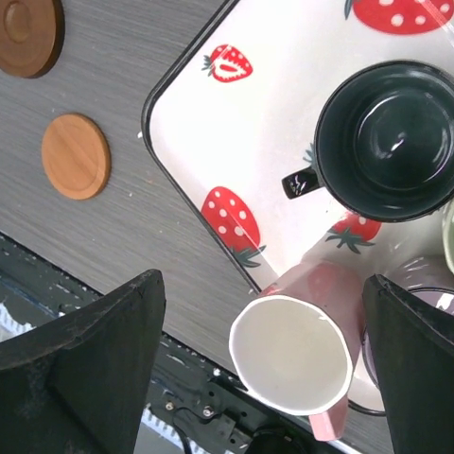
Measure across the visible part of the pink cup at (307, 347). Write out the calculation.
True size ≈ 8.2 cm
Edge pixels: (231, 332), (357, 358)
Size in the image = √((357 - 231)² + (358 - 332)²) = 129 px
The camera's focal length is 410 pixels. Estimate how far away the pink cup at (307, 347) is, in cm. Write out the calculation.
Depth = focal length · true size / size in the image = 410 · 8.2 / 129 = 26.1 cm
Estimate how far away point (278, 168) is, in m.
0.351
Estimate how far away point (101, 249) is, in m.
0.452
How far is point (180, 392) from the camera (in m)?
0.454
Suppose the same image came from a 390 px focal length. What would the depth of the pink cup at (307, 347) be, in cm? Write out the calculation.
Depth = focal length · true size / size in the image = 390 · 8.2 / 129 = 24.8 cm
